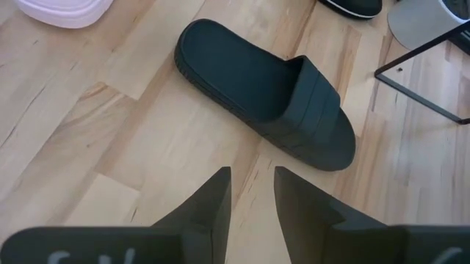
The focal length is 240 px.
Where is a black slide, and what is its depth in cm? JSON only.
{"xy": [275, 91], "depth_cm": 26.8}
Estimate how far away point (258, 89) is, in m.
0.263
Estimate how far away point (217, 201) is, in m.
0.072
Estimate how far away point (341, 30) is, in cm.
37.1
